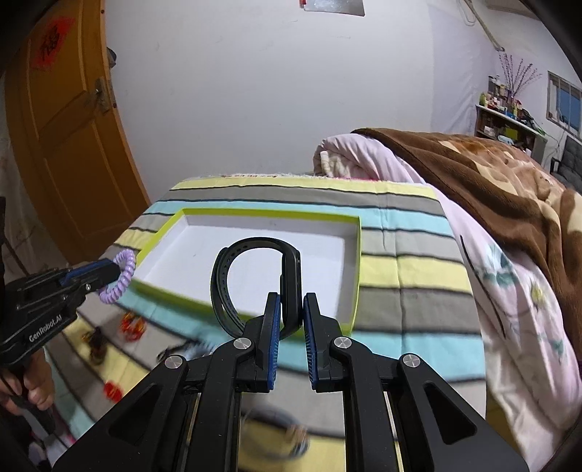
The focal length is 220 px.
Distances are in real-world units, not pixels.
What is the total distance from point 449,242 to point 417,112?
1553 mm

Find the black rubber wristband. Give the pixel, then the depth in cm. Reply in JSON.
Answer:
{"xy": [255, 287], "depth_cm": 24.2}

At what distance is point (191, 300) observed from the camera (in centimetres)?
19.6

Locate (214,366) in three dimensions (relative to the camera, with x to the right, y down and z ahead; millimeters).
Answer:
(-25, 40, 63)

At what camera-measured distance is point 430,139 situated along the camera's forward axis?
0.575 meters

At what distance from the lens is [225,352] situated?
7.1 cm

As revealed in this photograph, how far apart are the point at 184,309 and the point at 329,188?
0.993 ft

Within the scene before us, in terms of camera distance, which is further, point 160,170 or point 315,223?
point 160,170

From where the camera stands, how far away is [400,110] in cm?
121.8

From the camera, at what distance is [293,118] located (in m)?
1.161

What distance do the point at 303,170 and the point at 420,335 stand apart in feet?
4.416

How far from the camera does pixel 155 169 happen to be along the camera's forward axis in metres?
1.162

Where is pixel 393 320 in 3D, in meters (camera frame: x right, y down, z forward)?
(0.101, 0.075, 0.191)

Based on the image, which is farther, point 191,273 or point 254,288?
point 191,273

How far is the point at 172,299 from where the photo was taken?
0.719ft

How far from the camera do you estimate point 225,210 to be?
31.8 cm

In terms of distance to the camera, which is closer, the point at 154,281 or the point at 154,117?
the point at 154,281

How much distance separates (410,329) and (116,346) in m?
0.326
